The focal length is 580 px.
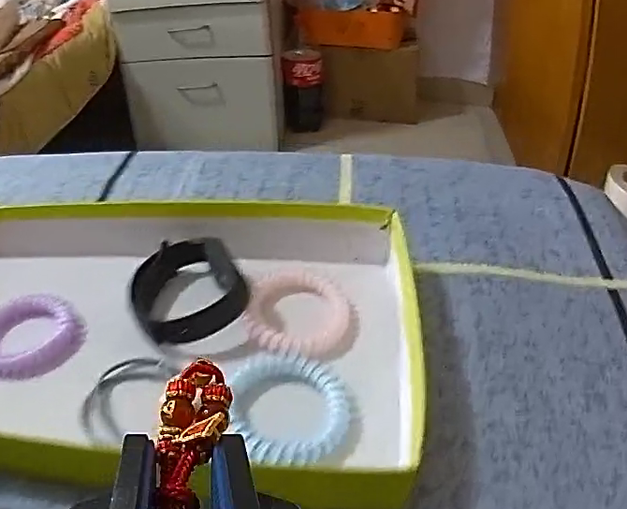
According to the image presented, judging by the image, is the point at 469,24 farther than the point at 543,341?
Yes

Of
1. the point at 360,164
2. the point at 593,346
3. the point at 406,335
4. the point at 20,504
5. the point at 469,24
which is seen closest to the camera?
the point at 20,504

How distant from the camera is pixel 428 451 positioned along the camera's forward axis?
0.21 metres

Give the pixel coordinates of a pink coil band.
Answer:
(299, 313)

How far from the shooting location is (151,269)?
0.901 ft

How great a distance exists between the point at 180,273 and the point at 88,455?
132 mm

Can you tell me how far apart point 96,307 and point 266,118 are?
1198mm

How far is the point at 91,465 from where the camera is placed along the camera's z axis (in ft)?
0.59

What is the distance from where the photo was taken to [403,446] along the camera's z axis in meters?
0.20

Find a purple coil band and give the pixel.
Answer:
(30, 337)

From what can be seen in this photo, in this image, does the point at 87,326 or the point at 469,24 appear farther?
the point at 469,24

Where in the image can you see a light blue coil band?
(299, 407)

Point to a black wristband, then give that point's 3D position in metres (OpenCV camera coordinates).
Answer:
(187, 290), at (-0.063, 0.018, 0.284)

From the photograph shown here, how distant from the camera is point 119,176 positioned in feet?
1.25

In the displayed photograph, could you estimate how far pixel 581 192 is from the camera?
369 mm

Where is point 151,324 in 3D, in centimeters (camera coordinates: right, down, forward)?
(-7.0, 3.0, 24.0)

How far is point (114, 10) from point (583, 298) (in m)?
1.26

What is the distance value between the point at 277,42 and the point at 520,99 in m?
0.62

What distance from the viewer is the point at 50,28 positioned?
114.9 centimetres

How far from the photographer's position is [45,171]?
1.284 ft

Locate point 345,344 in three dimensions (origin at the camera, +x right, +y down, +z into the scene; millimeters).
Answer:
(15, 40, 258)
